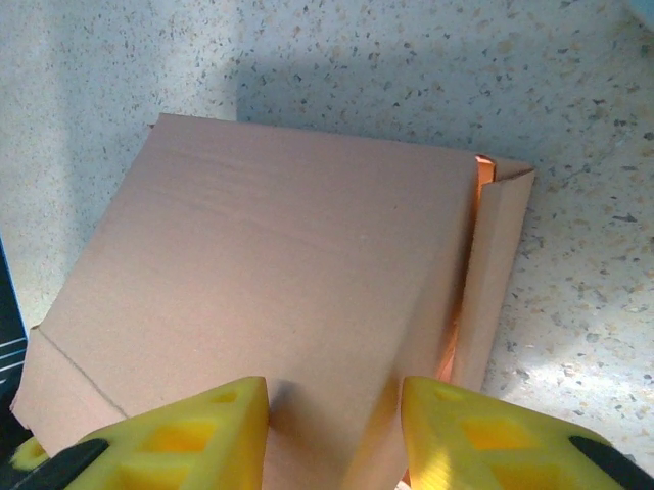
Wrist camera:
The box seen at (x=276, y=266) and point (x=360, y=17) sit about 10.5 centimetres from each other.
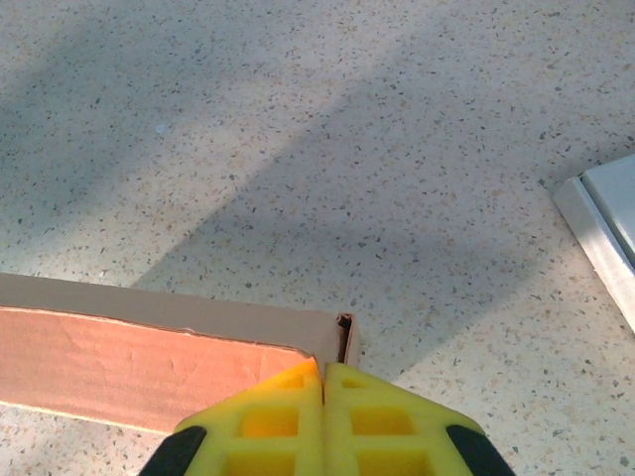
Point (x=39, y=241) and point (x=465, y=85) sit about 30.5 centimetres from each other.
